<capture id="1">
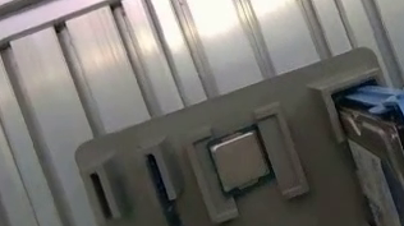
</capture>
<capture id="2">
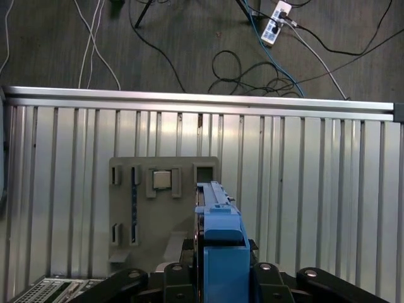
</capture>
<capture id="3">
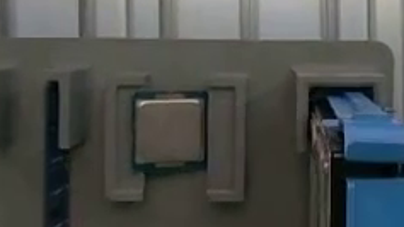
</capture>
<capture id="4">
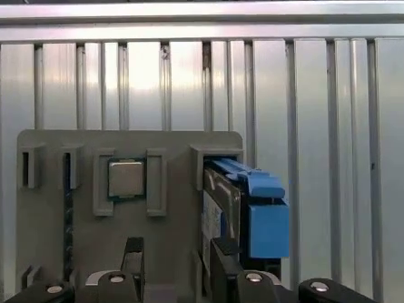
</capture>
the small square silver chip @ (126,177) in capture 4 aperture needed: 3 centimetres
